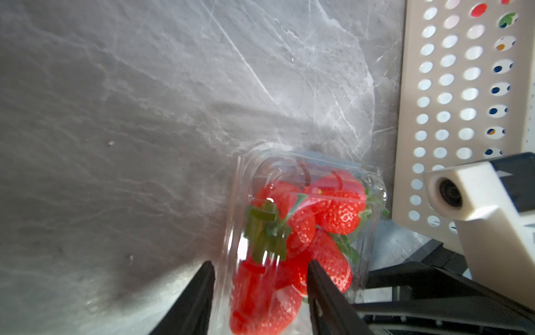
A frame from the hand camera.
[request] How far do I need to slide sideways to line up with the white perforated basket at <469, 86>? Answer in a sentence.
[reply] The horizontal offset in the image from the tool tip to the white perforated basket is 17.0 cm right.
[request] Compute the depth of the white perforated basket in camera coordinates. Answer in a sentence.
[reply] From where the picture was taken, the white perforated basket is about 15.4 cm away.
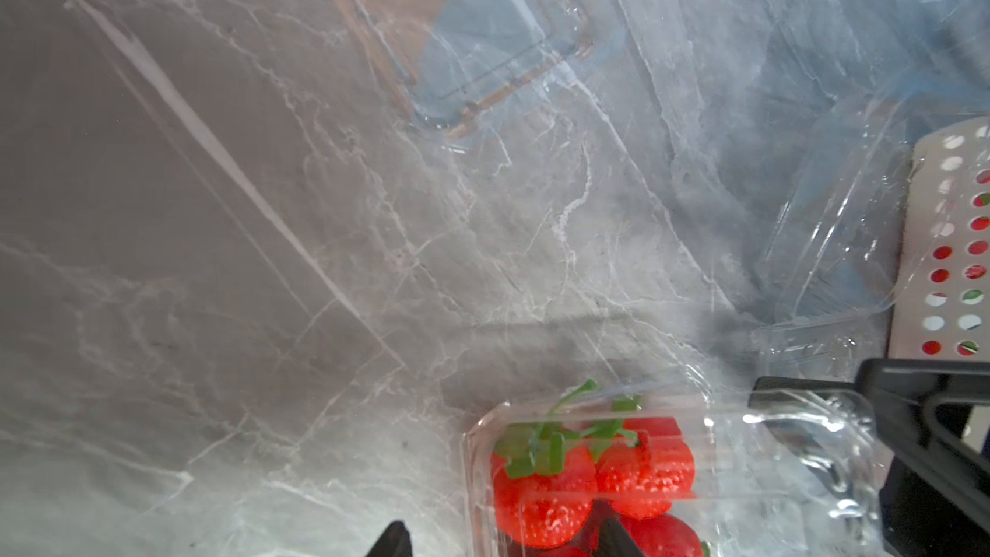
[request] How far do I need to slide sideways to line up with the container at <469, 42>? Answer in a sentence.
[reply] The horizontal offset in the image from the tool tip to the container at <469, 42> is 1.6 cm left.
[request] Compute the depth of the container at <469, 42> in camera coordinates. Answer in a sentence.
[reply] From where the picture was taken, the container at <469, 42> is about 15.6 cm away.
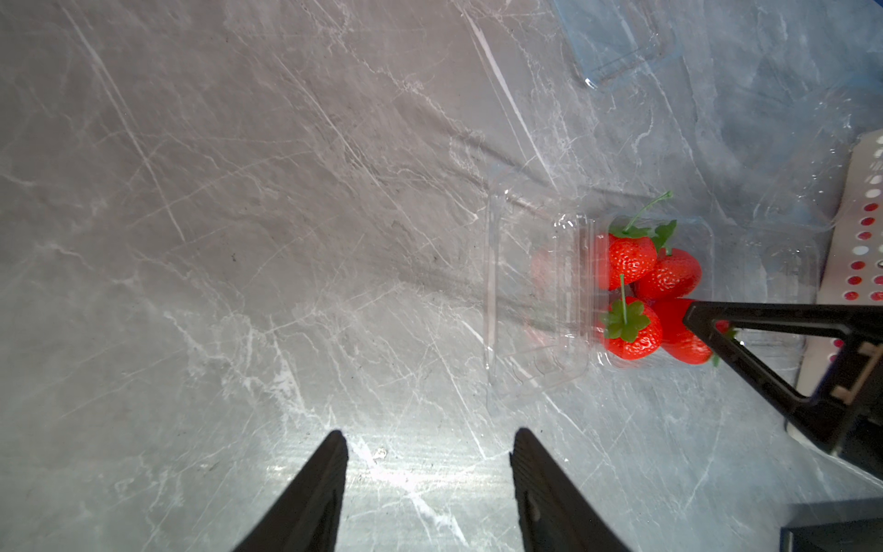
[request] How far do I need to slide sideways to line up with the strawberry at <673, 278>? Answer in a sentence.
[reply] The horizontal offset in the image from the tool tip to the strawberry at <673, 278> is 16.6 cm right.
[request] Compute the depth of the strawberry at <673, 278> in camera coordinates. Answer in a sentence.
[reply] From where the picture was taken, the strawberry at <673, 278> is about 21.4 cm away.
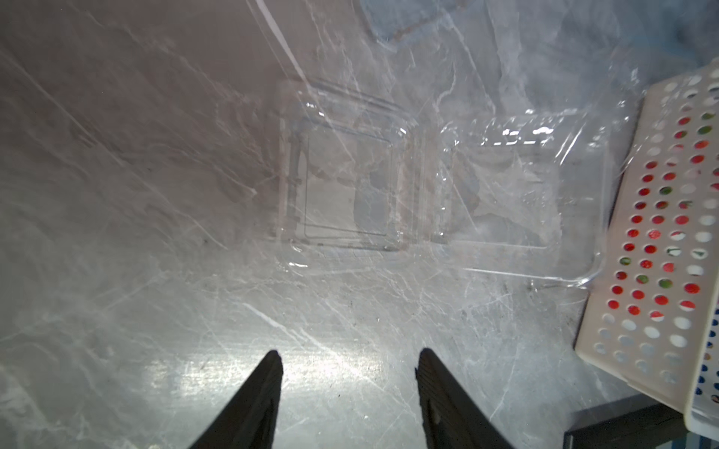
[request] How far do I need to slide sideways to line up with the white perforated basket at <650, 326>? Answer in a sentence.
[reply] The horizontal offset in the image from the tool tip to the white perforated basket is 27.1 cm right.
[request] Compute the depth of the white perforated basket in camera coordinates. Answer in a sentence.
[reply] From where the picture was taken, the white perforated basket is about 22.9 cm away.
